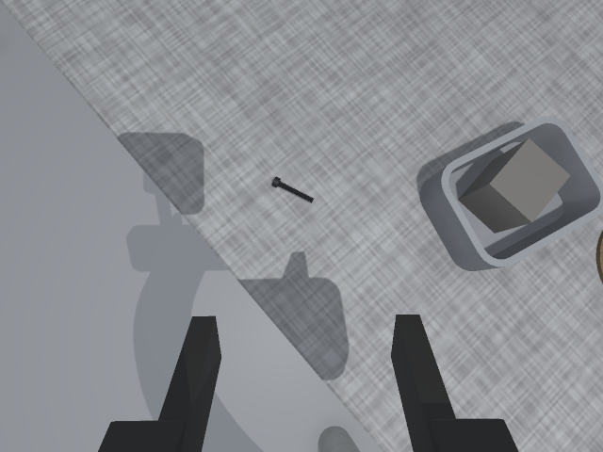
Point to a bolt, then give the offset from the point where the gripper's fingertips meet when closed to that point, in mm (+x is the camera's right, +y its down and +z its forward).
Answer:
(291,189), offset (-9, -65, 166)

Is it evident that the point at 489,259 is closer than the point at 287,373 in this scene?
Yes

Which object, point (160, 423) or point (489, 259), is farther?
point (489, 259)

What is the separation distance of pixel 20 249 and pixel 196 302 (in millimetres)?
493

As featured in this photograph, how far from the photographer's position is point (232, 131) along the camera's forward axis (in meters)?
0.325

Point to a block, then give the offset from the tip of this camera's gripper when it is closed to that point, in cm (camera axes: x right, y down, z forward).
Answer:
[514, 187], offset (14.1, -6.3, 13.5)

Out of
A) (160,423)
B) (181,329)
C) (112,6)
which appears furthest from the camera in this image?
(181,329)

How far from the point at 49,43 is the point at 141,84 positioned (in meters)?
0.075

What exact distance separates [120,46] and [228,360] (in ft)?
3.174

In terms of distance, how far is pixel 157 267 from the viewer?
117.9 centimetres

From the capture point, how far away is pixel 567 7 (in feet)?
1.223

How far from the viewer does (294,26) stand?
345 millimetres

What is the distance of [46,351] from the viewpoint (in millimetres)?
1116

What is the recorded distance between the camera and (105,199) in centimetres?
119.7

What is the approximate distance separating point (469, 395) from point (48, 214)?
1200 mm

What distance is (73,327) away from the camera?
1132 mm

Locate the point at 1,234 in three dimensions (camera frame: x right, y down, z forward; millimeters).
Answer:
(-809, 24, 1155)

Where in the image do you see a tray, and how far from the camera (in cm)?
(520, 240), 32.8 cm

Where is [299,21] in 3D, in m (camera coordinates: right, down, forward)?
(-0.002, -0.166, 0.346)

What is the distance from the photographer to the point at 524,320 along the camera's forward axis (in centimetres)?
32.1
